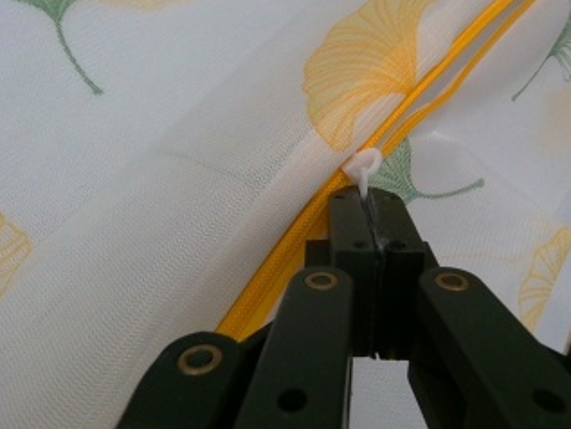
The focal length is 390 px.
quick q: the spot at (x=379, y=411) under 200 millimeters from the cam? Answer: Yes.
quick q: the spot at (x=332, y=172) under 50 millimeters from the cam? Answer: No.
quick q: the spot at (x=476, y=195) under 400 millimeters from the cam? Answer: Yes.
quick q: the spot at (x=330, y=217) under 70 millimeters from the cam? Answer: No.
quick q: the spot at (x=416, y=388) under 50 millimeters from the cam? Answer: No.
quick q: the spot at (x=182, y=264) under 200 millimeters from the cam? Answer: Yes.
